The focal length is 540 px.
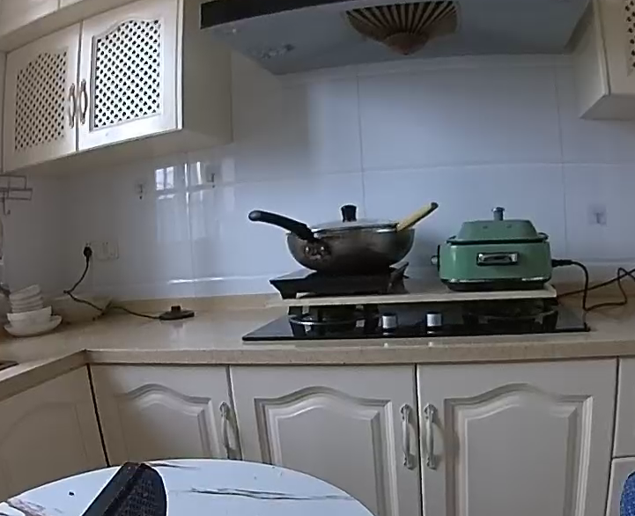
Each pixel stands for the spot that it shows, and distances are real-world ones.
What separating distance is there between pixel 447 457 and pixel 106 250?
139.9 cm

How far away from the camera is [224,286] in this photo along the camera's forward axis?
174.8cm

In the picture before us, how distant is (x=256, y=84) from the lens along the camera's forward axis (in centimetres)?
169.8

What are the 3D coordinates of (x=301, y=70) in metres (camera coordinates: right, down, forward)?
(-0.061, -0.589, 1.641)

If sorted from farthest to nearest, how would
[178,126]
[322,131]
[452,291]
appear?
[322,131]
[178,126]
[452,291]

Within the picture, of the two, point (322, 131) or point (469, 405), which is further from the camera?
point (322, 131)

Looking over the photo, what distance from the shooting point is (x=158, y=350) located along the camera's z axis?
1.191 m

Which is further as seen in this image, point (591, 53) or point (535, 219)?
point (535, 219)

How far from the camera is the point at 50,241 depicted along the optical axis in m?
1.840

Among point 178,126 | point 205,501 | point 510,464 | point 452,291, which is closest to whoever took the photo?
point 205,501

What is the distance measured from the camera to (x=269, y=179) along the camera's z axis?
169.5 cm

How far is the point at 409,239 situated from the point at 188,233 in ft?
2.695

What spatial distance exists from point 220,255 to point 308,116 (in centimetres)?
52.2

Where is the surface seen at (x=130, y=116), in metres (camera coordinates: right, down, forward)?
(-0.544, -0.412, 1.470)

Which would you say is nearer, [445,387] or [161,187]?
[445,387]

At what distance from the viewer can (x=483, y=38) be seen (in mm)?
1345

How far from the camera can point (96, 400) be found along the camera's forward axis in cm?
125.9

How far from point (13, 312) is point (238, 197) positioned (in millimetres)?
806

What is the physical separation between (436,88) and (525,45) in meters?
0.298

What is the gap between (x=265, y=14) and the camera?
1180mm

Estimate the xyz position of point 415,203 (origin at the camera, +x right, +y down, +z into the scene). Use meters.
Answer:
(0.284, -0.161, 1.572)

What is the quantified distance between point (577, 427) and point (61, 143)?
161.4cm

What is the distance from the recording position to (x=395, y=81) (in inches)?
62.10
